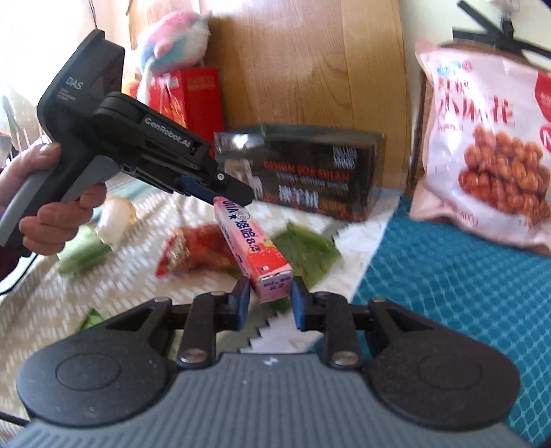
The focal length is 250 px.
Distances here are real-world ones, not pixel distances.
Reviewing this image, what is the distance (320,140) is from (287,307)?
0.547ft

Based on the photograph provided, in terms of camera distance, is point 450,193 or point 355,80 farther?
point 355,80

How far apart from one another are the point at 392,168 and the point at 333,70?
0.176 metres

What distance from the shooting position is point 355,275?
7.35 inches

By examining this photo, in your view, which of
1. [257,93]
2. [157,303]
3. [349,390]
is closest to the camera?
[349,390]

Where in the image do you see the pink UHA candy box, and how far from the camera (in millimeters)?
(251, 244), 152 millimeters

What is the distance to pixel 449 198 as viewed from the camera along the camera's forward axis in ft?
0.724

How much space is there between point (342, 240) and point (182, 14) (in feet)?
1.566

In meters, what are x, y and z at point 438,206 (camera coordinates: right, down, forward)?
(0.183, -0.016, 0.233)

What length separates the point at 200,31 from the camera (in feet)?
1.217

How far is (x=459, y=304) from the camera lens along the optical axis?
141 mm

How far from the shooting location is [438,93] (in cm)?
22.1

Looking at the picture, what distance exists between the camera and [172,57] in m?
0.371

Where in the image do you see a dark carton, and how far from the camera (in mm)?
[299, 172], 274 mm

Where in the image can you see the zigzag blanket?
[41,292]

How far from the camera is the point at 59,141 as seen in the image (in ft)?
0.430

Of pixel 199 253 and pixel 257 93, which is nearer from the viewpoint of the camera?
pixel 199 253

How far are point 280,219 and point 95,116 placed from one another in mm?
206

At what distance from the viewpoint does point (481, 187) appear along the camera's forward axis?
7.33 inches

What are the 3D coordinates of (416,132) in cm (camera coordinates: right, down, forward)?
(21.5, -12.9, 31.3)
